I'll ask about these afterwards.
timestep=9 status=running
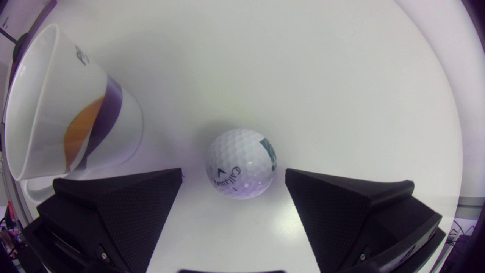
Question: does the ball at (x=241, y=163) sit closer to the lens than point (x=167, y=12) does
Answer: yes

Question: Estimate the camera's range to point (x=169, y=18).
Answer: 14.8 cm

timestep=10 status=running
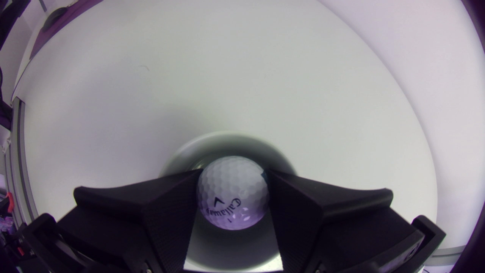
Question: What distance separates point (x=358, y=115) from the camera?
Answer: 25.2 cm

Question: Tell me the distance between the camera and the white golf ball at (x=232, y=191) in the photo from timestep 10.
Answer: 10.3 cm

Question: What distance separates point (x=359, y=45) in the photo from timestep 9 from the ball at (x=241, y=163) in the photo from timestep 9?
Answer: 19.2 cm

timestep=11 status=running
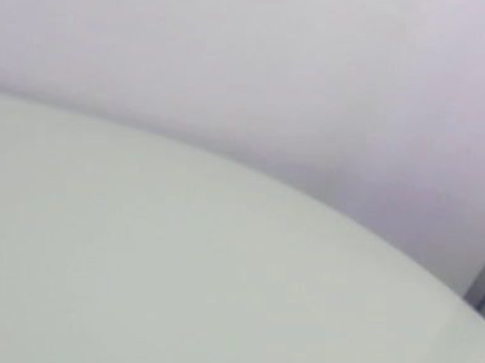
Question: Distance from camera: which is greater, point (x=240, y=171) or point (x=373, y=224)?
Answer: point (x=373, y=224)

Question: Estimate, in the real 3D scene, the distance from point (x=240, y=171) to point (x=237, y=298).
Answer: 27.5 cm

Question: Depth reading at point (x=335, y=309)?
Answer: 49.5 cm

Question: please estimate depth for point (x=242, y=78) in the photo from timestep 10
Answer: 23.7 cm

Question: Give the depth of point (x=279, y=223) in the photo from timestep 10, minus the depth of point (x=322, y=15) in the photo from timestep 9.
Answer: -5.7 cm

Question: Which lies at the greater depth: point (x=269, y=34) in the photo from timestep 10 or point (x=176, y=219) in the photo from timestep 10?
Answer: point (x=269, y=34) in the photo from timestep 10

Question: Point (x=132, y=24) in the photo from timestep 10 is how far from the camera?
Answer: 25.4 cm

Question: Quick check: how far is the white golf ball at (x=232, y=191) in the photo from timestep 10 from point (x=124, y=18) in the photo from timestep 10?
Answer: 39.6 cm

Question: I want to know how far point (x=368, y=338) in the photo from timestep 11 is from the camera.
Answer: 47.3 cm

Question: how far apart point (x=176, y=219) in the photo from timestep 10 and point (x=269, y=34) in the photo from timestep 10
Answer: 31.5 cm

